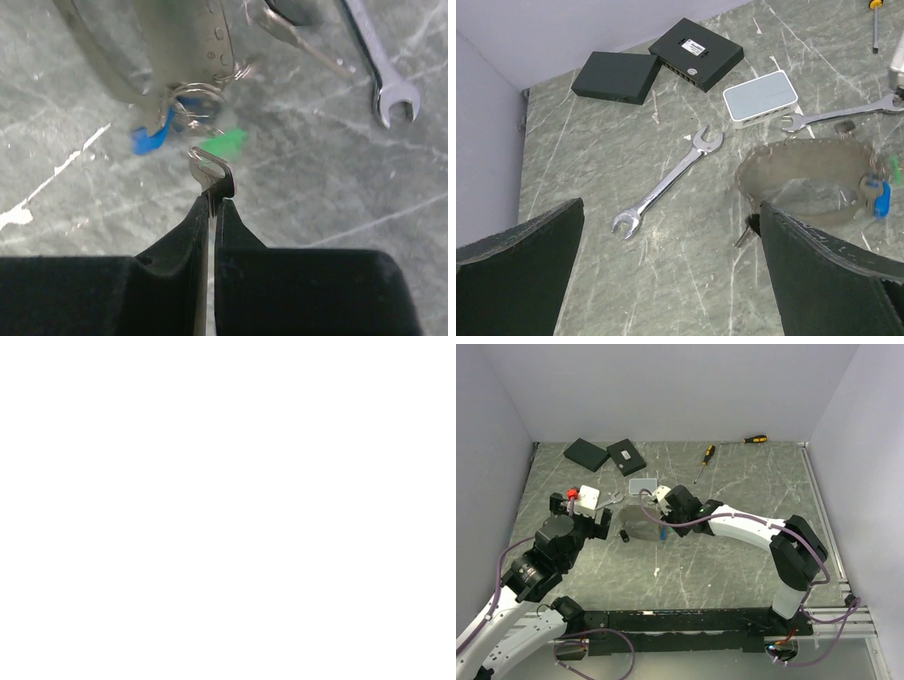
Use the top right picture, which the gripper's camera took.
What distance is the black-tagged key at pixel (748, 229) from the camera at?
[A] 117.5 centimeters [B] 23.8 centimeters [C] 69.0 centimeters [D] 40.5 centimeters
D
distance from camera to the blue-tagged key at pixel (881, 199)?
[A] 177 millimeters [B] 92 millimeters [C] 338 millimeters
C
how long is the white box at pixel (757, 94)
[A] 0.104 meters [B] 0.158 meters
A
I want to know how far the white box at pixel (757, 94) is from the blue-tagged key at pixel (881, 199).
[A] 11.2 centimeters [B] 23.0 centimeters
B
